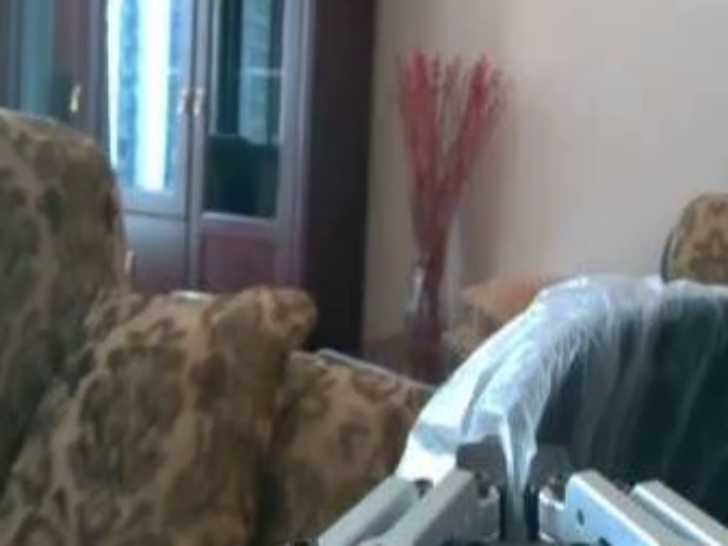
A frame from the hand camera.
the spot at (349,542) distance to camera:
14.4 centimetres.
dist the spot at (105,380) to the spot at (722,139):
179.4 centimetres.
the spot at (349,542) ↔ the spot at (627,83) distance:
226.4 centimetres.
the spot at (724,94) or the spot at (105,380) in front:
The spot at (105,380).
